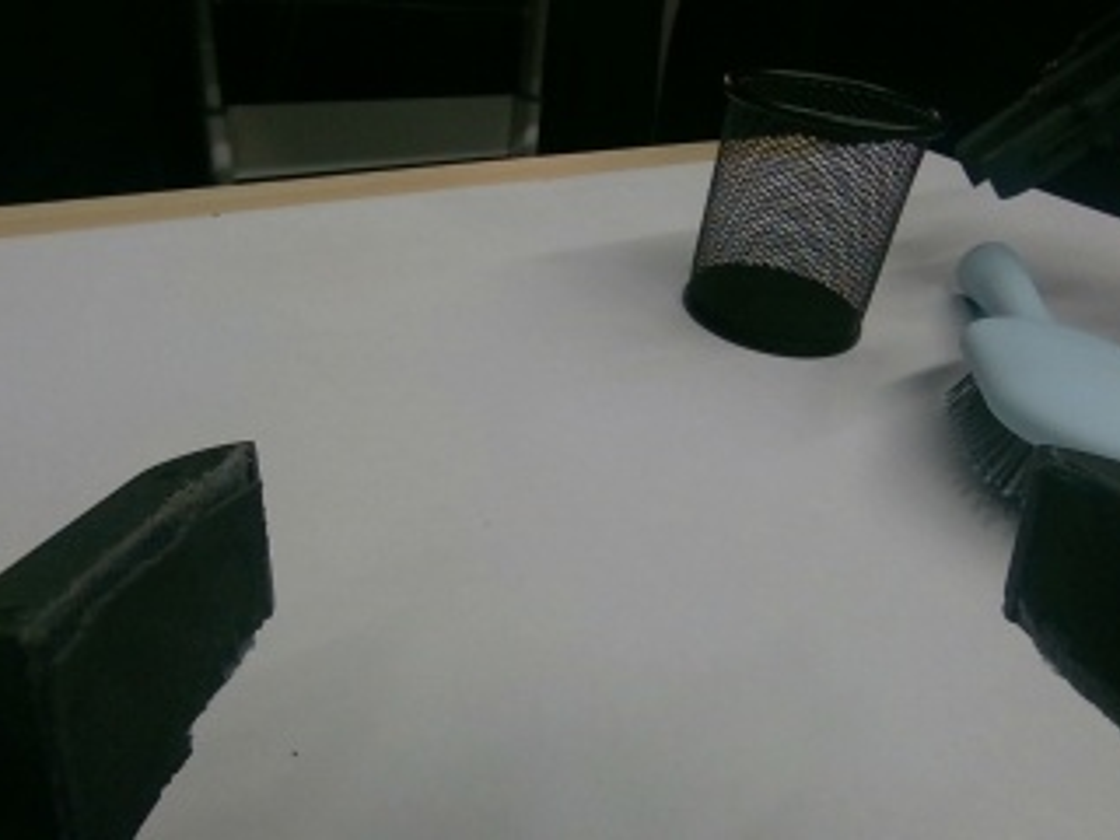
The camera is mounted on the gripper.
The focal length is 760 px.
In this frame rotated by 180 degrees, is the cup to the left or right of the handle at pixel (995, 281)? right
To switch this shot from landscape to portrait, suppose you rotate it a quarter turn to the left, counterclockwise. Would the handle then sit below or above the cup? above
Trimming the image from the top edge downward, which of the handle or the cup stays visible longer? the handle
